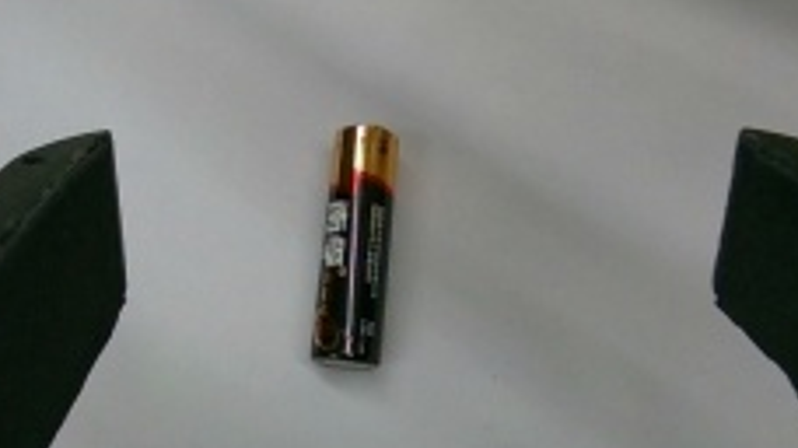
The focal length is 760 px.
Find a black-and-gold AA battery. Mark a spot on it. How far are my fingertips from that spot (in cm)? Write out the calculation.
Where the fingertips would meet: pixel (415, 180), depth ≈ 11.2 cm
Black-and-gold AA battery: pixel (365, 155), depth ≈ 16.0 cm
Ahead = object depth − fingertip depth = 16.0 − 11.2 = 4.8 cm
Right of the fingertips ≈ -0.6 cm
Down from the fingertips ≈ -0.2 cm
Total distance = √(ahead² + right² + down²) = √(4.8² + (-0.6)² + (-0.2)²) = 4.8 cm
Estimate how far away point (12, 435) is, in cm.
7.0
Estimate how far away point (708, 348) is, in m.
0.151
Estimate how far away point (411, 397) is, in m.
0.151
